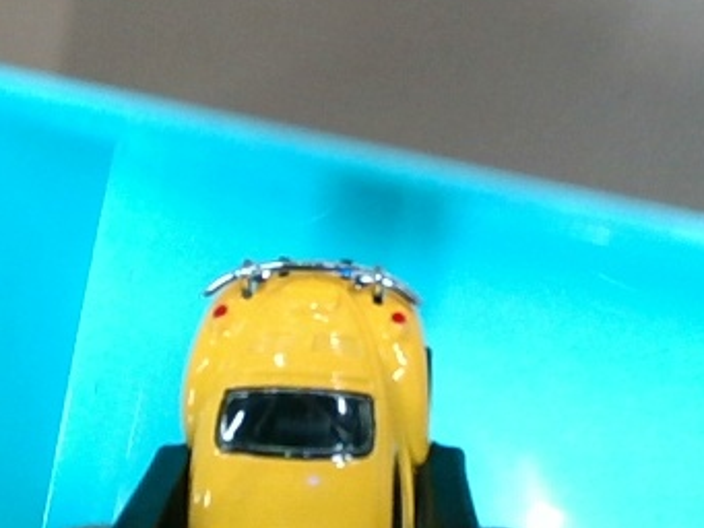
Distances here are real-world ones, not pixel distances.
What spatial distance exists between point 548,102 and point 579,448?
0.130 metres

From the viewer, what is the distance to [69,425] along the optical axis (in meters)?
0.338

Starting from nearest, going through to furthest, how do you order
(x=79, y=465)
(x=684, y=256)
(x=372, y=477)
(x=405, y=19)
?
(x=372, y=477) → (x=684, y=256) → (x=405, y=19) → (x=79, y=465)

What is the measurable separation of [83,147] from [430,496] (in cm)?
20.9

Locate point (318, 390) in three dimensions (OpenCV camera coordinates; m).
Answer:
(-0.005, 0.021, 0.133)

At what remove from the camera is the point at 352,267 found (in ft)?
0.507

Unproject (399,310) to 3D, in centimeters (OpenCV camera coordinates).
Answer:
(0.9, 0.8, 14.9)

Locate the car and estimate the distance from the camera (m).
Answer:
[302,502], 0.130 m

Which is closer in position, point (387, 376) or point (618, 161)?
point (387, 376)

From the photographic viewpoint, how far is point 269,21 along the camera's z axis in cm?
30.7

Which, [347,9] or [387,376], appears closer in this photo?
[387,376]

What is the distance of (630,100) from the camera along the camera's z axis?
0.286 m

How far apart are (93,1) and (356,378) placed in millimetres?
247

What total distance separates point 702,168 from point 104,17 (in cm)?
23.9

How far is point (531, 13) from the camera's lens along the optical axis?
289 mm

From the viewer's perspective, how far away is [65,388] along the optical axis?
0.334 metres

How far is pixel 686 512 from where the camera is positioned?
297 millimetres

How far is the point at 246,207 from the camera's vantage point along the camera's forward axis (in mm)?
314
